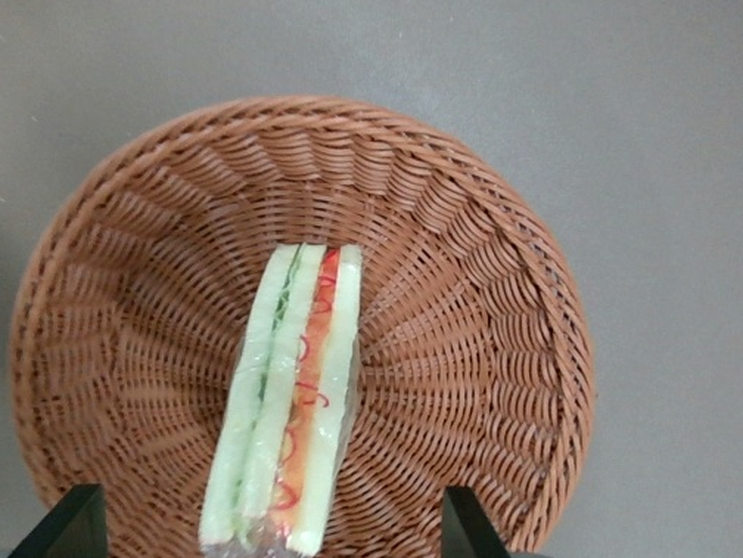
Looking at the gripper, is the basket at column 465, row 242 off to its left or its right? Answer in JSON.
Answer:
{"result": "right"}
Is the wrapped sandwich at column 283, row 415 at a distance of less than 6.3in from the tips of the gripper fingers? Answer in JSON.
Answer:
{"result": true}
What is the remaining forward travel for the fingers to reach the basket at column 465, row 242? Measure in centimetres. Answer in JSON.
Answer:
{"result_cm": 14.3}
